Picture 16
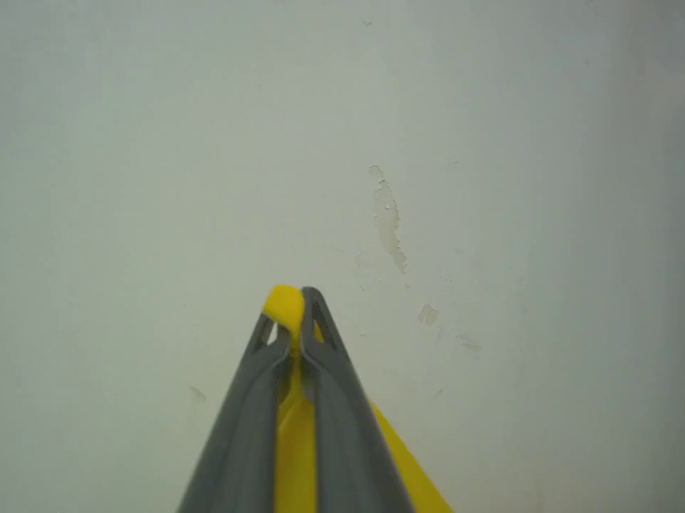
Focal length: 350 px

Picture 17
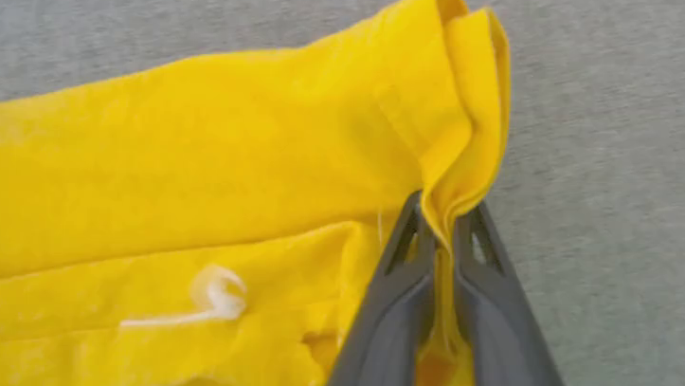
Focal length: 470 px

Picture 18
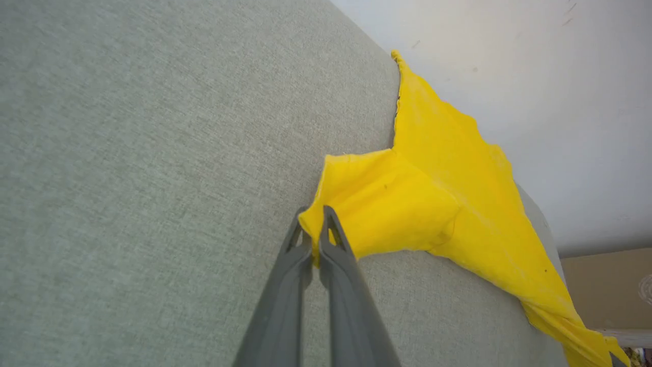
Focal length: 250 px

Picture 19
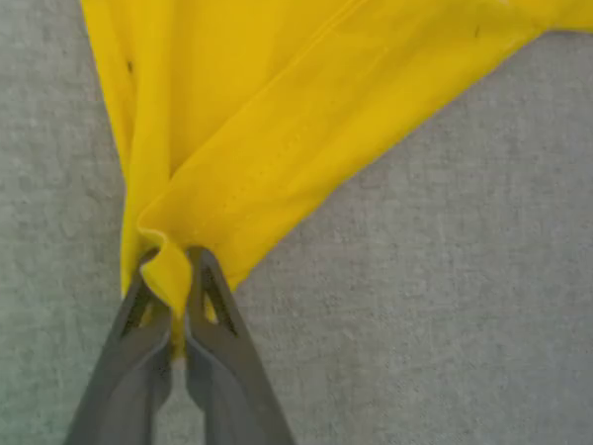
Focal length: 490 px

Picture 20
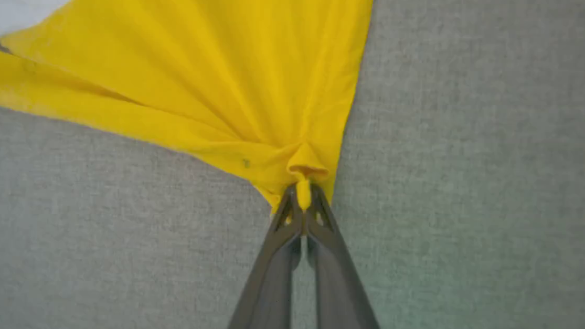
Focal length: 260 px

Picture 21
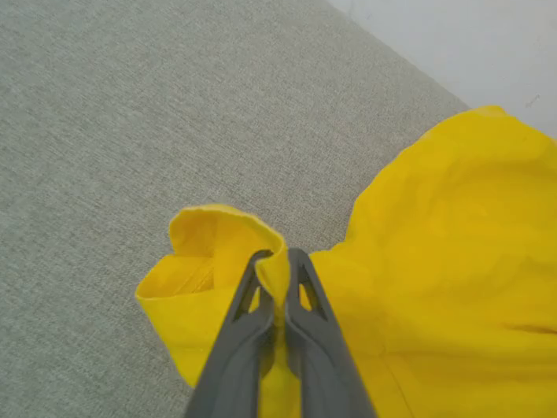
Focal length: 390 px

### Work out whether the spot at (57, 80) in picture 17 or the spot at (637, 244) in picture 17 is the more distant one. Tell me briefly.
The spot at (57, 80) in picture 17 is more distant.

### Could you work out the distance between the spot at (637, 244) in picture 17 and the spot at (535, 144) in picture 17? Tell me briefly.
4.3 centimetres

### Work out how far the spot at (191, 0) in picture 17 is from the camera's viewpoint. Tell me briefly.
Somewhere near 14.4 centimetres.

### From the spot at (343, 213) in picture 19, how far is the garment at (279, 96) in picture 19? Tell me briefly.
That's roughly 3.3 centimetres.

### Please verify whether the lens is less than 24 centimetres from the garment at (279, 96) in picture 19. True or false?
True

